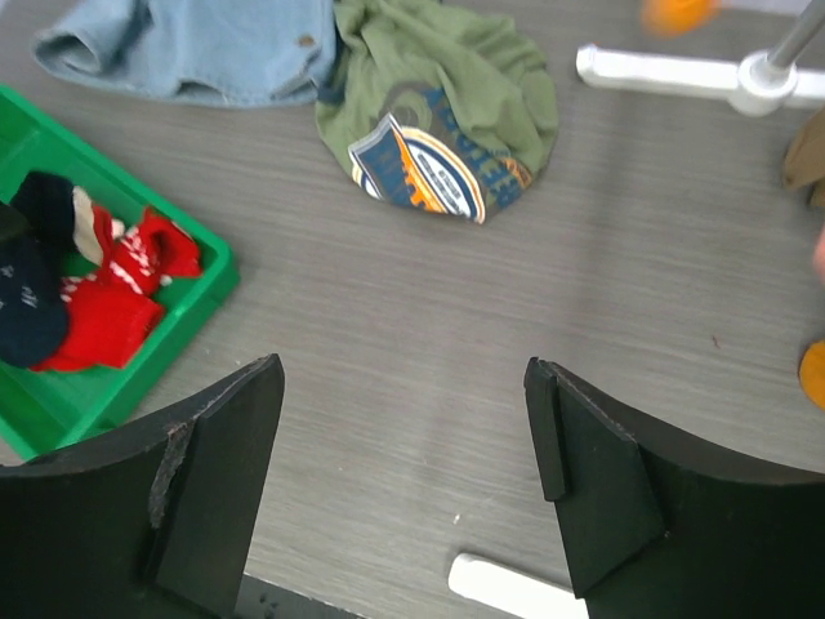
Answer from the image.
1. how far left-right is the olive garment @ (438, 116) relative to the hand
Answer "None" if you can't see it.
right 24 mm
